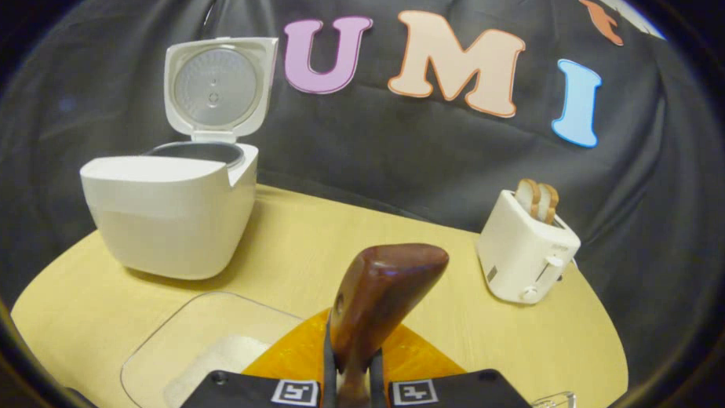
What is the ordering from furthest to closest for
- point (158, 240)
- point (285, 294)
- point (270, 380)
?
point (285, 294)
point (158, 240)
point (270, 380)

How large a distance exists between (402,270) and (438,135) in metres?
0.644

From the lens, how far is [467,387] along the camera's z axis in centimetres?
5.8

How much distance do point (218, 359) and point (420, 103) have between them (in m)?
0.719

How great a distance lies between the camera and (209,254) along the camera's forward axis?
0.272 m

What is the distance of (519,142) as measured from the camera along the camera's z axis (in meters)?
0.586

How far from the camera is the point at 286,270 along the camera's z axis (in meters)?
0.375

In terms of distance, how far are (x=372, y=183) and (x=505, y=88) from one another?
50.7cm

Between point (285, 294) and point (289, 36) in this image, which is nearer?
point (285, 294)

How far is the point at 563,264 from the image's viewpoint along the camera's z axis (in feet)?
1.035

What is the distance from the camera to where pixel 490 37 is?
0.481 meters

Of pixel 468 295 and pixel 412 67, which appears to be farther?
pixel 412 67

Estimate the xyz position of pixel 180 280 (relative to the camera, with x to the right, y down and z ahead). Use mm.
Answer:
(-271, 128, 287)

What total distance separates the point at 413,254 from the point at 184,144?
49.8 cm

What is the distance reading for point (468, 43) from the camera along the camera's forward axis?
0.506m

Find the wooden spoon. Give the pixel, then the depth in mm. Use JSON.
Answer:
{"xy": [379, 299], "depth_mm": 72}

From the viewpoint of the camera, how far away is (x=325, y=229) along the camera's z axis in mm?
506

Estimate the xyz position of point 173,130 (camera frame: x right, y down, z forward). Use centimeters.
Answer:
(-62.1, -28.2, 63.0)
